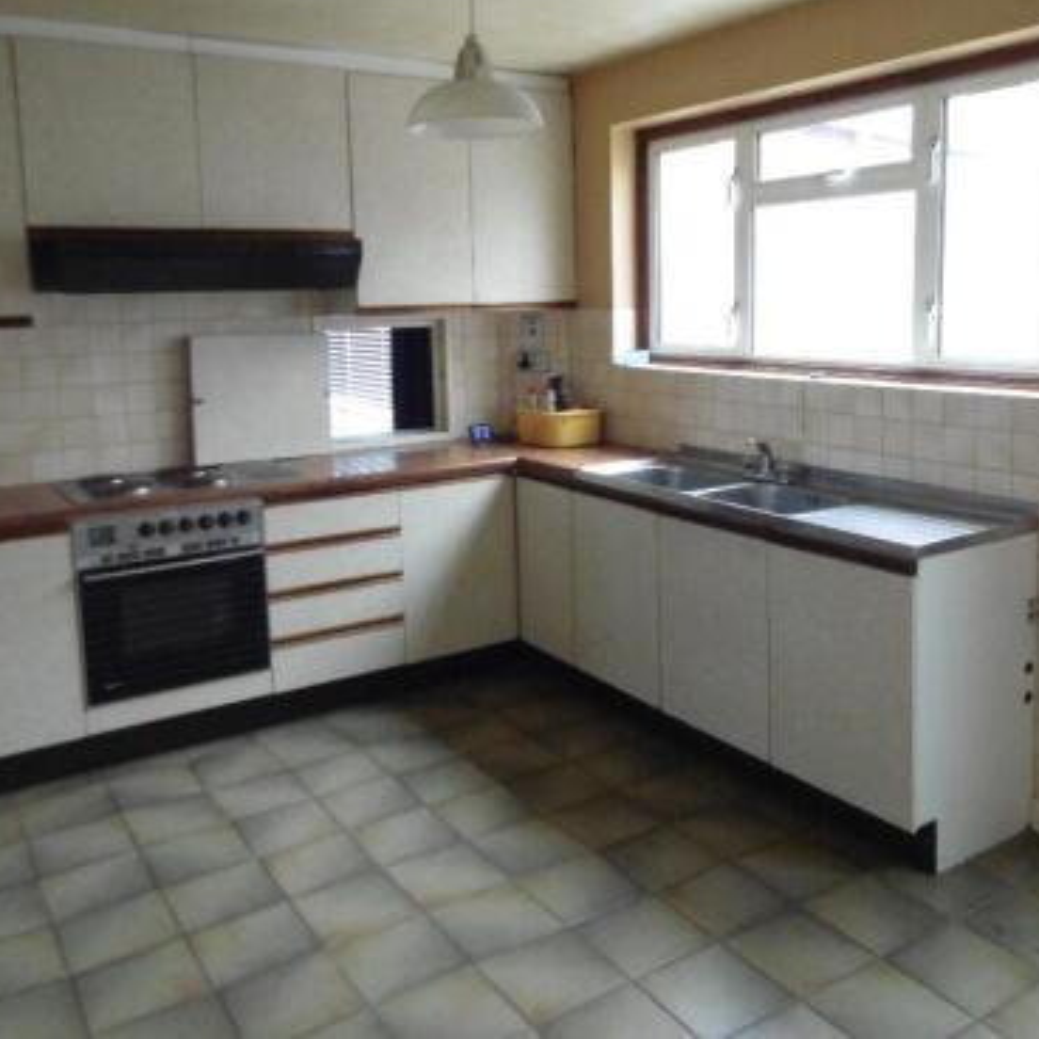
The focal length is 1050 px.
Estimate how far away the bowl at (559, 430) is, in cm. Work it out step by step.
Opposite edges: (515, 428), (602, 428)
Physical span ≈ 37.6 cm
Apparent span = 602 - 515 = 87 px
Depth = focal length * physical span / apparent span = 1050 * 37.6 / 87 = 453.8 cm
